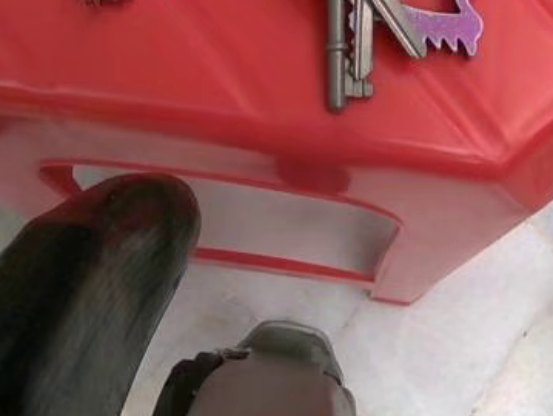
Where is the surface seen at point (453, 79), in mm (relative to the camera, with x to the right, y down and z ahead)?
(53, -38, 178)

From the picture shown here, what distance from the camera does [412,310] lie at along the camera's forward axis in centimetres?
59.8

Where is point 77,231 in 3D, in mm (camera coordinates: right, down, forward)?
(-23, 3, 73)

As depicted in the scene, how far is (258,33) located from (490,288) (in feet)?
1.603

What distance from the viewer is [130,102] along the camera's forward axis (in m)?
0.181

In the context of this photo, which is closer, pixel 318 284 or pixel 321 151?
pixel 321 151

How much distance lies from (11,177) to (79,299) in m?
0.243

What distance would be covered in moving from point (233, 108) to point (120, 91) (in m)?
0.033

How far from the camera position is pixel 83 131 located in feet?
0.639

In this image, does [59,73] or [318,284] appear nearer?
[59,73]

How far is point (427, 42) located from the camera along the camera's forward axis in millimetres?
178

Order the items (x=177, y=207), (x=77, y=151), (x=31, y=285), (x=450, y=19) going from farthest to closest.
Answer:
(x=77, y=151)
(x=450, y=19)
(x=177, y=207)
(x=31, y=285)

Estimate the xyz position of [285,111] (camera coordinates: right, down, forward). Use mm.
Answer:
(3, -28, 179)

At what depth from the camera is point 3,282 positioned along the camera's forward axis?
6.6cm

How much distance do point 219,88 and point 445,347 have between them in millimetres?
482

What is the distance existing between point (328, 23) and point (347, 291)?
1.484 feet

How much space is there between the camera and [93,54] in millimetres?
183

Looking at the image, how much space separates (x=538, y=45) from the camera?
179 mm

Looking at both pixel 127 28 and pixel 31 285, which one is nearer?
pixel 31 285

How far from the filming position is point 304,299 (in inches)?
23.74

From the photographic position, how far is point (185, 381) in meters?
0.299

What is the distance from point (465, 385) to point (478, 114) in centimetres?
47.3

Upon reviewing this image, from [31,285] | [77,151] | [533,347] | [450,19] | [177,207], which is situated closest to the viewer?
[31,285]
